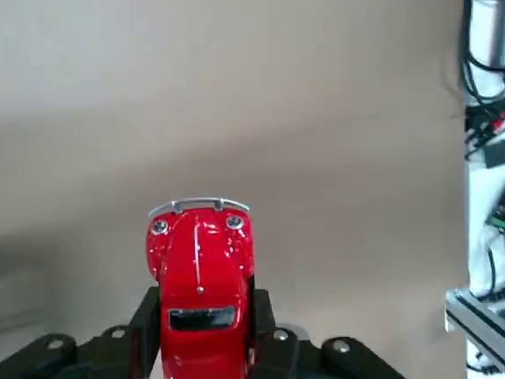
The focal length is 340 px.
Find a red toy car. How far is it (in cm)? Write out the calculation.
Position in the image: (200, 242)
Edges: (160, 299), (249, 299)
Apparent size = 249 − 160 = 89 px
Actual size ≈ 3.5 cm
Depth = focal length × actual size ÷ apparent size = 340 × 3.5 ÷ 89 = 13.4 cm
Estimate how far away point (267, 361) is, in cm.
9.0
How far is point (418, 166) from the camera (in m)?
0.445
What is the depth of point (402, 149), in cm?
43.5
